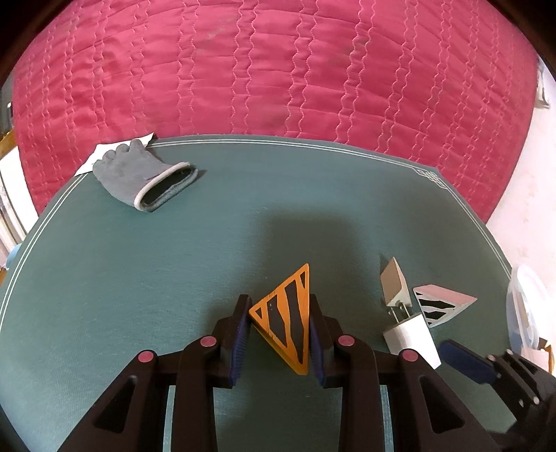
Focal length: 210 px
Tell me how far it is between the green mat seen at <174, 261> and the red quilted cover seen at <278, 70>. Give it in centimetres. 33.5 cm
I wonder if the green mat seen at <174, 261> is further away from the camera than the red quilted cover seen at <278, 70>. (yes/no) No
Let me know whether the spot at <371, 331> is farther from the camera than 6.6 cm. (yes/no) Yes
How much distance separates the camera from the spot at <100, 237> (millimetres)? 159 mm
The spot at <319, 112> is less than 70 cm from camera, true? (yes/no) Yes
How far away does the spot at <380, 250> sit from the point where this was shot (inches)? 7.5 in
